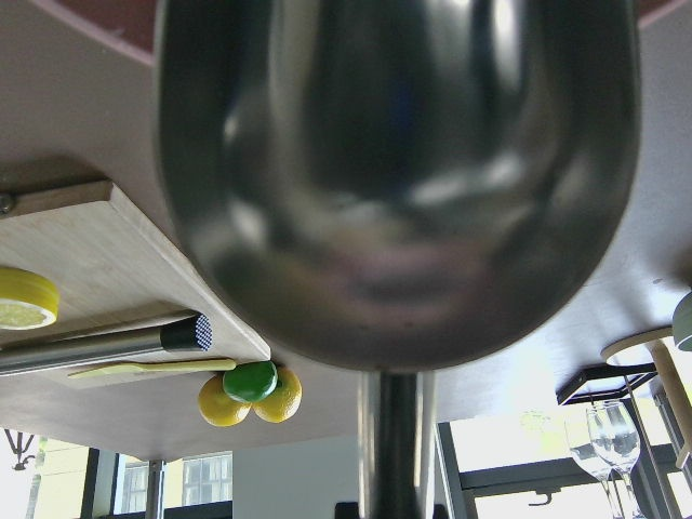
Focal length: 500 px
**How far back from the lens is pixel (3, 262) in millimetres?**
It's about 332 mm away.

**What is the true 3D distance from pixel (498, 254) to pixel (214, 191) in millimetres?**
Close to 56 mm.

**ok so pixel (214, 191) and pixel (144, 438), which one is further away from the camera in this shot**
That would be pixel (144, 438).

